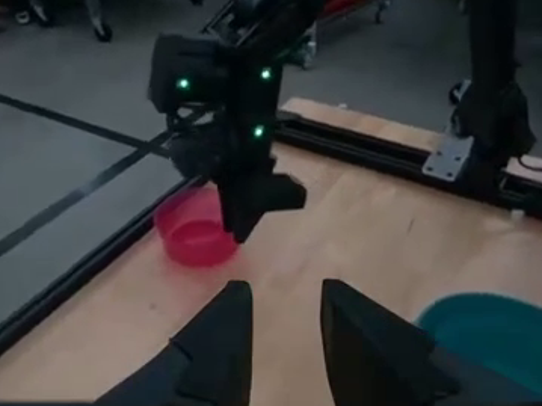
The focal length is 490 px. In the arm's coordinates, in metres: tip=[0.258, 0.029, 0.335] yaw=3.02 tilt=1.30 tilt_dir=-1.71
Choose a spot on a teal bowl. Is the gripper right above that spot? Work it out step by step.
Teal bowl: at (521, 349)
Spot straight below the gripper: below the picture
Error right in the picture ~ 0.225 m
Error up in the picture ~ 0.181 m
Picture right, in the arm's axes = (cos(yaw), sin(yaw)) = (cos(3.02), sin(3.02)) = (-0.993, 0.121)
Picture up, in the arm's axes = (-sin(yaw), cos(yaw)) = (-0.121, -0.993)
Move = error right * picture right + error up * picture up = 0.225 * (-0.993, 0.121) + 0.181 * (-0.121, -0.993) = (-0.245, -0.153) m
New position = tip + move = (0.258, 0.029) + (-0.245, -0.153) = (0.013, -0.124) m
Distance to move = sqrt((-0.245)**2 + (-0.153)**2) = 0.289 m
Lined up (within 0.02 m)? 0.289 >= 0.02, so no
